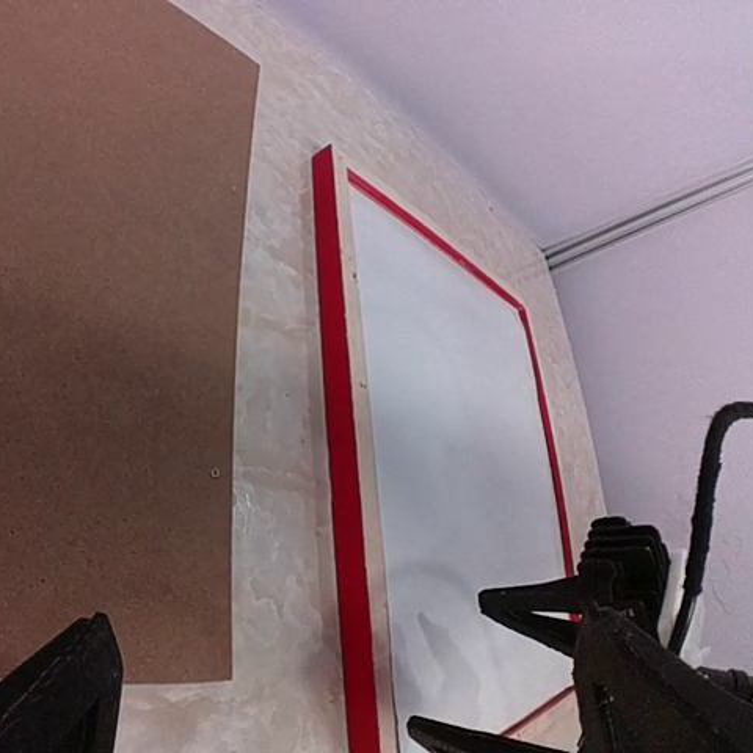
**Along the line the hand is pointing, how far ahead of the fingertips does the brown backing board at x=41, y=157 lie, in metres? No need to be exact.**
0.18 metres forward.

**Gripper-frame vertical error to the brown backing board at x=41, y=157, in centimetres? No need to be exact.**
You'd move 8 centimetres up.

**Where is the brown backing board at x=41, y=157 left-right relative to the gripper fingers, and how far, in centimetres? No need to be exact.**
From here, 14 centimetres left.

